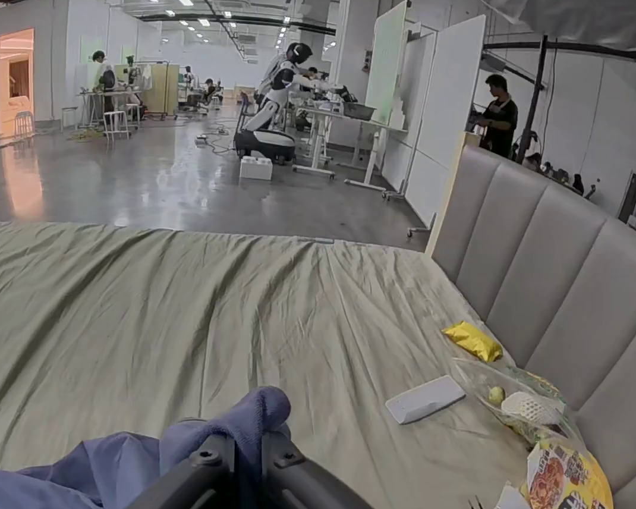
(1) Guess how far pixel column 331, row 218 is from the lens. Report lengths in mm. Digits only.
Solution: 2683
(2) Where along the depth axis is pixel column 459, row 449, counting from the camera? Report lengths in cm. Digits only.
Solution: 42.0
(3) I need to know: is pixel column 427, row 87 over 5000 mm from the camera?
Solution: No.
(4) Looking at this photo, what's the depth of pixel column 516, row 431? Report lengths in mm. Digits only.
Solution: 451
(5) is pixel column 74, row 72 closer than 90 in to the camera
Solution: No.
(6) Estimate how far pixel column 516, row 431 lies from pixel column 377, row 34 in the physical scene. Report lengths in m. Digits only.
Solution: 4.499
